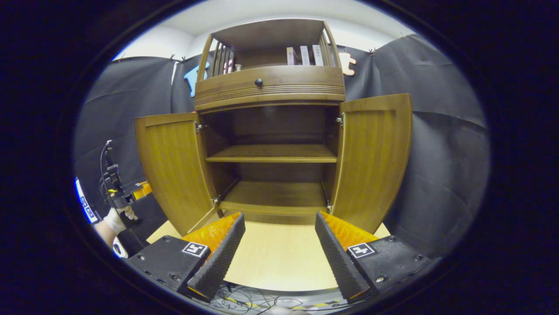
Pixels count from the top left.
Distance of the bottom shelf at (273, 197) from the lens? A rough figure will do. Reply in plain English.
It's roughly 71 cm from the lens.
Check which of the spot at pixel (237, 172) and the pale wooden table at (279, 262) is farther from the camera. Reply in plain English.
My answer is the spot at pixel (237, 172).
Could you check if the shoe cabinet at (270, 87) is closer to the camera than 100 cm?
yes
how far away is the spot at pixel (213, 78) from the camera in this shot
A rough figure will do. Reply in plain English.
It's 39 cm away.
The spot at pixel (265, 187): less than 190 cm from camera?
yes
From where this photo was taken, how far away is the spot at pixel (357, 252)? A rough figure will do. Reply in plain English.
The camera is 6 cm from the spot at pixel (357, 252).
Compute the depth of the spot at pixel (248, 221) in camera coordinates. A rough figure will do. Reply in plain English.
The camera is 63 cm from the spot at pixel (248, 221).
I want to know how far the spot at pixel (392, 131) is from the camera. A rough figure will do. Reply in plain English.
I'd estimate 18 cm.
